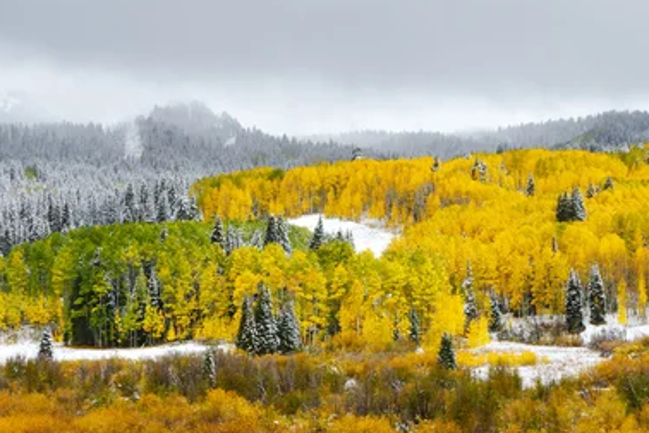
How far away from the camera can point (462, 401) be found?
4408cm

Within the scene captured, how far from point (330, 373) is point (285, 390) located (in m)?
3.98

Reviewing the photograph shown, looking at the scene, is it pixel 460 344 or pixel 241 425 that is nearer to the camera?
pixel 241 425

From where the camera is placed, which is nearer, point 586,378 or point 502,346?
point 586,378

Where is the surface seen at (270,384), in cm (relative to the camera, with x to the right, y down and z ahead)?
(-392, 1219, 5004)

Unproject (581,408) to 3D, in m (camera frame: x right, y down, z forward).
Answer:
(15.91, 11.90, 42.65)

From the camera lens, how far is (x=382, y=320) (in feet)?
250

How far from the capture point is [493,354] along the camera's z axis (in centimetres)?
6214

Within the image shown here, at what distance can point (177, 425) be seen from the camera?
40.4 metres

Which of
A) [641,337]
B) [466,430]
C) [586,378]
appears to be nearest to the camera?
[466,430]

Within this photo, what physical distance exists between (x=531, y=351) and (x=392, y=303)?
16.9 m

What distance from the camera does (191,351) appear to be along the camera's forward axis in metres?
66.9

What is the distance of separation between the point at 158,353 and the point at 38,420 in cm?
3227

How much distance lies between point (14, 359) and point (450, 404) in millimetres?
39930

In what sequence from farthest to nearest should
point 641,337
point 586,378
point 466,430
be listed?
point 641,337, point 586,378, point 466,430

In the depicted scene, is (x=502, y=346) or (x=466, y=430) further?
(x=502, y=346)

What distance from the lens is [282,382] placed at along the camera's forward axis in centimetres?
5032

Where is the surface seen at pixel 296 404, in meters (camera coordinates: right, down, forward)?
(-1.93, 12.85, 46.95)

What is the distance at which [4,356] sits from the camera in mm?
72635

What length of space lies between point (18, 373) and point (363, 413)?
28.1 metres

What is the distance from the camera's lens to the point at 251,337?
215ft

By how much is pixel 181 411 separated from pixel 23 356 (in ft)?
96.3

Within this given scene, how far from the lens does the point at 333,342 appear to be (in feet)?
240
